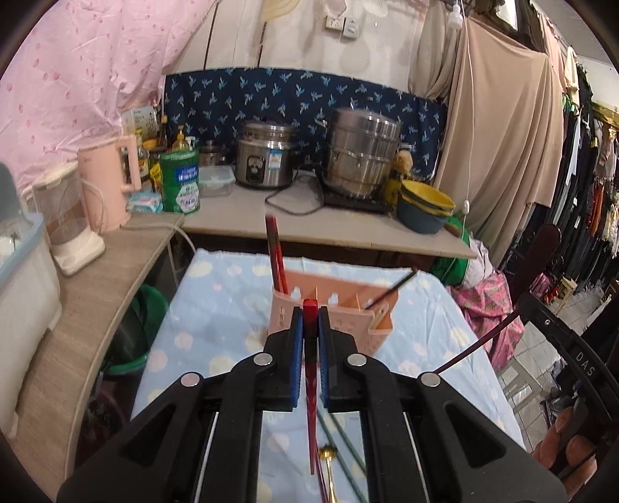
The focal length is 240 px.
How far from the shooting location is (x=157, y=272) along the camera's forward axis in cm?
64.7

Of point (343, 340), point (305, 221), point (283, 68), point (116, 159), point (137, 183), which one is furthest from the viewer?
point (283, 68)

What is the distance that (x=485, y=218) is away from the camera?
1126 millimetres

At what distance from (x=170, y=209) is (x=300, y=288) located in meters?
0.52

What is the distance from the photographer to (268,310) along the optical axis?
1.459 feet

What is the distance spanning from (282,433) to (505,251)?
1.38 metres

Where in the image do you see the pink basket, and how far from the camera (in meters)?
(341, 321), 0.304 meters

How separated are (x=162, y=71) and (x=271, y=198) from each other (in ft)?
2.83

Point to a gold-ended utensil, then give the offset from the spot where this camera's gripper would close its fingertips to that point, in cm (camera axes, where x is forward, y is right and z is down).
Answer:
[328, 455], offset (10.0, 2.4, 23.8)

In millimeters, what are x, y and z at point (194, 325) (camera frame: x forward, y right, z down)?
(371, -205, 132)

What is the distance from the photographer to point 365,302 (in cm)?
36.5

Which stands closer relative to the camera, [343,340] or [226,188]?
[343,340]

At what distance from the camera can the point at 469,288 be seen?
0.88 metres

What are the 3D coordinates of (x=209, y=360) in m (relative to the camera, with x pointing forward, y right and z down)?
(0.325, -0.160, 0.173)

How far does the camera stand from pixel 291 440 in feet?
0.82

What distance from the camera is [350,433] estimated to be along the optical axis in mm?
270

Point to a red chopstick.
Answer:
(310, 387)

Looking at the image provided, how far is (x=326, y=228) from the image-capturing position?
724mm

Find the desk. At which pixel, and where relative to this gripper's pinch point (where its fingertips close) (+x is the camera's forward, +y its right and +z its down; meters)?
[217,317], offset (0.269, -0.169, 0.087)

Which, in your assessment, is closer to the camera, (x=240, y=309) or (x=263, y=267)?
(x=240, y=309)

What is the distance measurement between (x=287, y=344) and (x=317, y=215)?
0.72 meters
